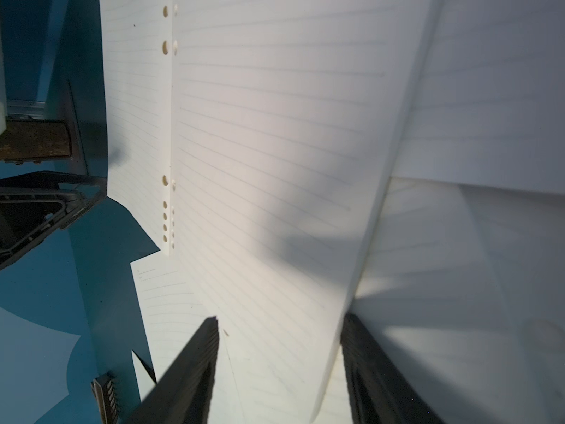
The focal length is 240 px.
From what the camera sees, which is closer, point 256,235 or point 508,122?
point 508,122

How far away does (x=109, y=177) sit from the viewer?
26.5 cm

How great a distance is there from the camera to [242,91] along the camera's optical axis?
110 millimetres

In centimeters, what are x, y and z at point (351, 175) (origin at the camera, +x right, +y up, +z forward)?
(2.5, 1.3, 8.7)

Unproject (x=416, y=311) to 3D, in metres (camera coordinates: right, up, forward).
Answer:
(0.045, -0.031, 0.083)

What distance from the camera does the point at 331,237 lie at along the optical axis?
9.7 centimetres

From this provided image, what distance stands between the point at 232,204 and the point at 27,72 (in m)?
0.608

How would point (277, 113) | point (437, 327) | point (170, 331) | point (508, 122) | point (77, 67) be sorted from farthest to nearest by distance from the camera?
point (77, 67)
point (170, 331)
point (277, 113)
point (437, 327)
point (508, 122)

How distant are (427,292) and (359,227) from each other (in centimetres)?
2.8

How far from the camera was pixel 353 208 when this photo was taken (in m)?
0.089

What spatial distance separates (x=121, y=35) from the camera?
0.188m

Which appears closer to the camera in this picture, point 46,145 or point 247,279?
point 247,279

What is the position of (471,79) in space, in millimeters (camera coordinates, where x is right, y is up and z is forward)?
(48, 31, 61)

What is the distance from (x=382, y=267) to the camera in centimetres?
8.7

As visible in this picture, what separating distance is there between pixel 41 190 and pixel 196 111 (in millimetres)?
172

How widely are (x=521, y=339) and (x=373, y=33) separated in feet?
0.297

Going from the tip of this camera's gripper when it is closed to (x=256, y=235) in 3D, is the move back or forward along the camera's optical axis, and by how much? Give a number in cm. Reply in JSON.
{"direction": "forward", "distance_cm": 2.7}

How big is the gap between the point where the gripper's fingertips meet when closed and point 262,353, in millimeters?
51

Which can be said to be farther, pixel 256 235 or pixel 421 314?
pixel 256 235

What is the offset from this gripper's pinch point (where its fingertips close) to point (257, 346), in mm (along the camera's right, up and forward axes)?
(-12, -25, 44)

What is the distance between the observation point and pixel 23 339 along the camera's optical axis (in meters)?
0.530

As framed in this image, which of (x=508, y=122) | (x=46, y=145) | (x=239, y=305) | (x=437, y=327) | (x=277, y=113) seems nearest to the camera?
(x=508, y=122)

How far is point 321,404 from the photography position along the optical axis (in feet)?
0.382

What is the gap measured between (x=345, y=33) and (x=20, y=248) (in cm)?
28.8

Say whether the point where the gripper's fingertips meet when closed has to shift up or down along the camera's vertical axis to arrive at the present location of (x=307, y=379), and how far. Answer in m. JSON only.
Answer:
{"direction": "down", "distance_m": 0.029}

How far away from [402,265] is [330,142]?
1.86 inches

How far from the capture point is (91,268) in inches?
17.61
